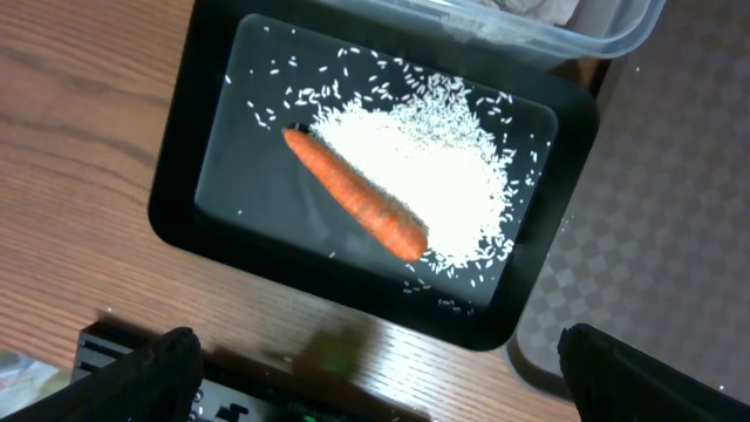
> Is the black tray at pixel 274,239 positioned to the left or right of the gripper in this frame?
Left for the black tray at pixel 274,239.
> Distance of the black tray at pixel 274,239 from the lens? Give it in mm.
Roughly 302 millimetres.
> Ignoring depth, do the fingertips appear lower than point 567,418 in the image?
No.
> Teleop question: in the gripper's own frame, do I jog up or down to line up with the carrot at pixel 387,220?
In the gripper's own frame, the vertical direction toward the carrot at pixel 387,220 is down.
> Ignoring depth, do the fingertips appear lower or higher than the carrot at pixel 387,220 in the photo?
In the photo, the fingertips appear lower than the carrot at pixel 387,220.
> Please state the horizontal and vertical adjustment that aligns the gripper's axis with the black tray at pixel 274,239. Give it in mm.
The gripper should go 81 millimetres left and 81 millimetres down.
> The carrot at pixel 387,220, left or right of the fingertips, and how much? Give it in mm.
7 millimetres right, approximately.
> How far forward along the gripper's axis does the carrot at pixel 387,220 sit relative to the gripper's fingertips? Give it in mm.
I'd say 164 millimetres.
